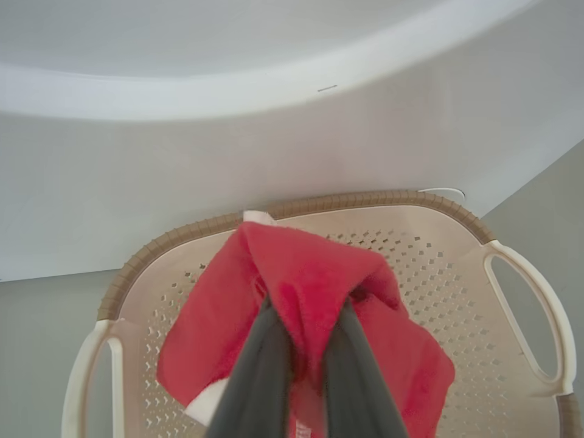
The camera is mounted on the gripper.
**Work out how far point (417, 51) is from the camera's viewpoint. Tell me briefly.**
Point (417, 51) sits 16 cm from the camera.

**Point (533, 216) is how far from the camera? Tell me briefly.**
The depth at point (533, 216) is 44 cm.

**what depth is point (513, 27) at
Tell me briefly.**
Measured from the camera, point (513, 27) is 15 cm away.

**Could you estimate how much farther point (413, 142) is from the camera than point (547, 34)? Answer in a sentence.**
Point (413, 142) is farther from the camera than point (547, 34) by 7 cm.

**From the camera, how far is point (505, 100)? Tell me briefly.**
The camera is separated from point (505, 100) by 20 cm.

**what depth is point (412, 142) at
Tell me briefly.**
Point (412, 142) has a depth from the camera of 23 cm.

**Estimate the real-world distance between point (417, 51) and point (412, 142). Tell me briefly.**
Between point (417, 51) and point (412, 142), the distance is 8 cm.

